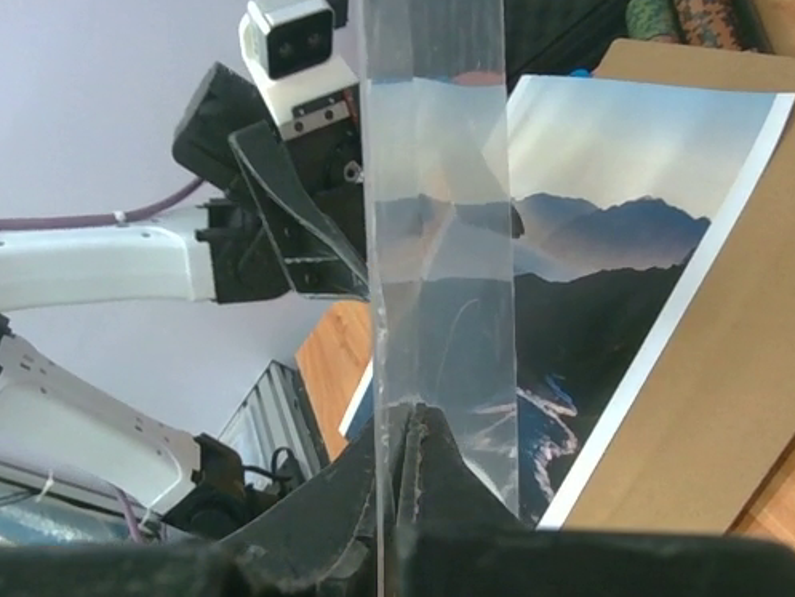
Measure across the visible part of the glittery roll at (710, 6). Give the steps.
True size ~ 4.1 cm
Edges: (677, 17), (730, 0)
Size in pixels = sqrt((730 - 677)**2 + (17 - 0)**2) = 56 px
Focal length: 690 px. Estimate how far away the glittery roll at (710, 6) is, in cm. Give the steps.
Depth = focal length * true size / size in pixels = 690 * 4.1 / 56 = 50.5 cm
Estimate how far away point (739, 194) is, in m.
0.437
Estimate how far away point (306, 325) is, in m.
0.954
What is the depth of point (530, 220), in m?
0.578
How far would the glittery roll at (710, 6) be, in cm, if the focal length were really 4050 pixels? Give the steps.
Depth = focal length * true size / size in pixels = 4050 * 4.1 / 56 = 296.5 cm
